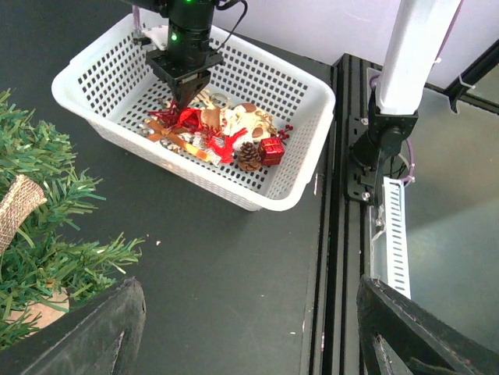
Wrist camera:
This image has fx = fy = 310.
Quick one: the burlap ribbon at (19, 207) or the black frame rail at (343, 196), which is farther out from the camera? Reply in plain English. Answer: That's the black frame rail.
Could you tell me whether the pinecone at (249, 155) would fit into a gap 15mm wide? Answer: No.
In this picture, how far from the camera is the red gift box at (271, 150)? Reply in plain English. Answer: The camera is 494mm from the red gift box at (271, 150).
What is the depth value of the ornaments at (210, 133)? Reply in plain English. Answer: Approximately 504mm.
